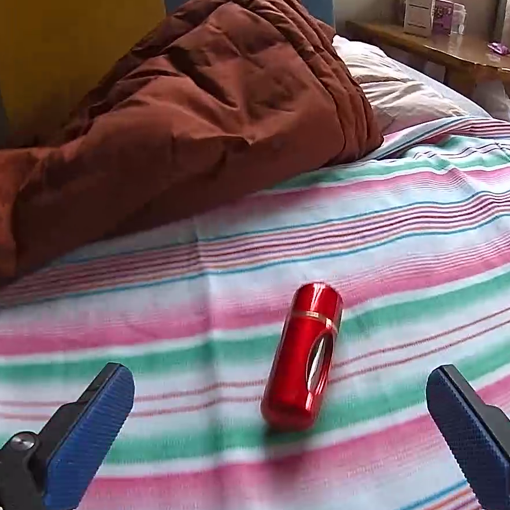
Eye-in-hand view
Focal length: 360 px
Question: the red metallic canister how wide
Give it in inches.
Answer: 1.0 inches.

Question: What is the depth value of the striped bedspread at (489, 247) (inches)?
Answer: 8.8 inches.

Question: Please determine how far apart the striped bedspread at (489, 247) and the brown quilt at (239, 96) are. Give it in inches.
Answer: 8.9 inches.

